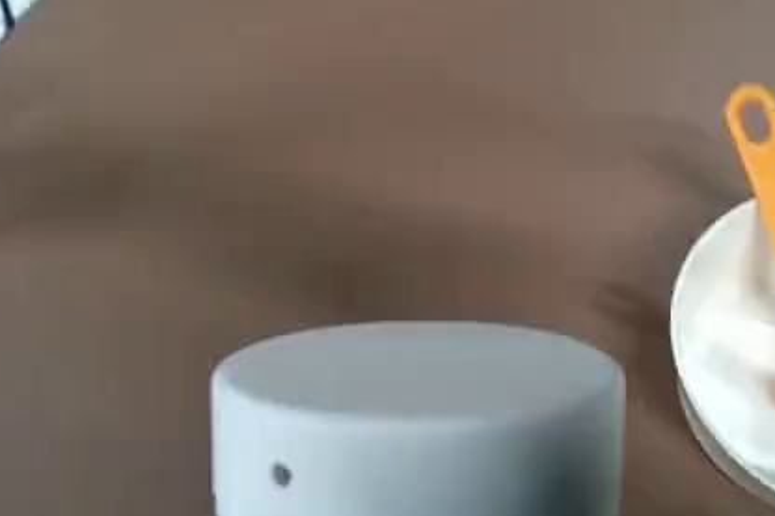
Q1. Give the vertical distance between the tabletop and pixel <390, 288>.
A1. Approx. 0.000 m

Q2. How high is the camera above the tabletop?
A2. Approx. 0.260 m

